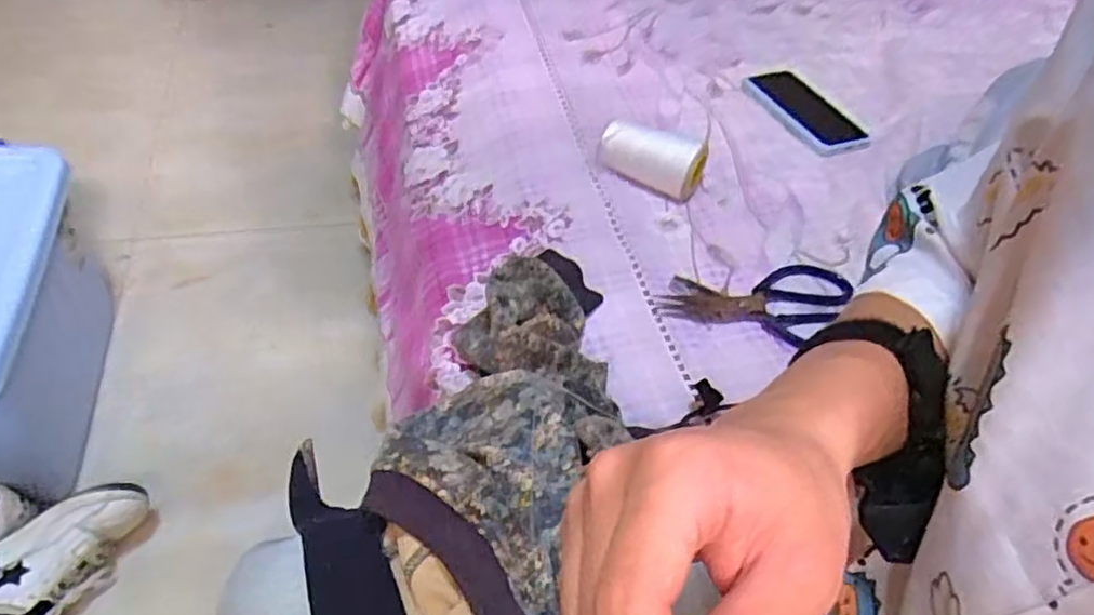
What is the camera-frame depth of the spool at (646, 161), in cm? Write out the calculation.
Edges: (598, 145), (702, 175)
True size across the line of sight ≈ 12.0 cm
Size in the image = √((702 - 598)² + (175 - 145)²) = 108 px
Focal length ≈ 710 px
Depth = focal length × true size / size in the image = 710 × 12.0 / 108 = 78.9 cm
